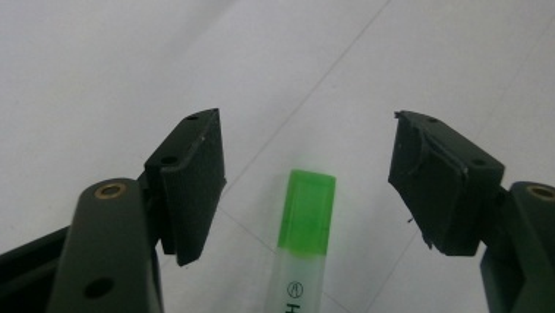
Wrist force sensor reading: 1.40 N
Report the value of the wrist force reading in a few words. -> 1.40 N
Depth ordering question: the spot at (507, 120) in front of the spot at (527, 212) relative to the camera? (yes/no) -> no
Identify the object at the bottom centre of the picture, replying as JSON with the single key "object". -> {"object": "slim translucent tube-like item with a green cap"}
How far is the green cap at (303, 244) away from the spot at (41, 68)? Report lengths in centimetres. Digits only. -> 17.5
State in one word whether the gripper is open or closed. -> Open
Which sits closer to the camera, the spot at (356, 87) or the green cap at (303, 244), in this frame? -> green cap at (303, 244)
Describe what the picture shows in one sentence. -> Two black gripper fingers are spread apart over a pale surface with thin lines on it, with a slim translucent item with a bright green end lying between them.
